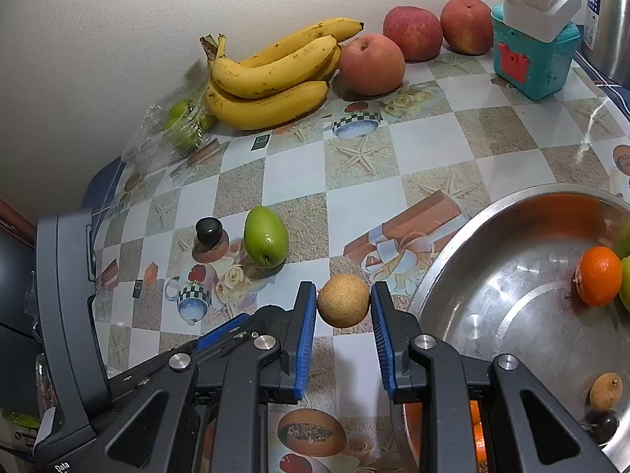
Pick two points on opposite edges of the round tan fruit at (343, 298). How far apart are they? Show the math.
Physical size: about 2.6 cm
Edges: (341, 328), (345, 273)
Apparent size = sqrt((345 - 341)^2 + (328 - 273)^2) = 55 px
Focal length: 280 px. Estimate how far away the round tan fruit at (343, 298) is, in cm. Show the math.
Distance from the camera = focal length * physical size / apparent size = 280 * 2.6 / 55 = 13.2 cm
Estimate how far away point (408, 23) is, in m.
0.259
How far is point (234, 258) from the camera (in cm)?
25.0
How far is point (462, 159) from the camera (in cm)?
21.8
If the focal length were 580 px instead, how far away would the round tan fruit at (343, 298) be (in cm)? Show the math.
Distance from the camera = focal length * physical size / apparent size = 580 * 2.6 / 55 = 27.4 cm
